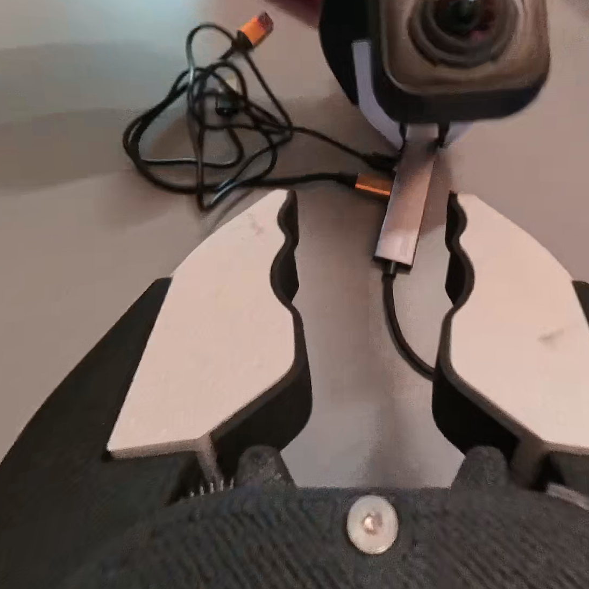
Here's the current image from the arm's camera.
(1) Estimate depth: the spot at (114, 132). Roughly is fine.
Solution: 29 cm
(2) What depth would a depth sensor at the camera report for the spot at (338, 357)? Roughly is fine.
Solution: 22 cm
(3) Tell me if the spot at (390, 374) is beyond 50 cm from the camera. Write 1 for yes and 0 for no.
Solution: 0
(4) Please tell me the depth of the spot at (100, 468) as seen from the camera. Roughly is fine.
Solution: 7 cm
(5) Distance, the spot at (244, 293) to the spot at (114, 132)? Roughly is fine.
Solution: 24 cm
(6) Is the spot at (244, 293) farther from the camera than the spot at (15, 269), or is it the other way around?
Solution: the spot at (15, 269)
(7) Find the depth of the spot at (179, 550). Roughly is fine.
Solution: 6 cm
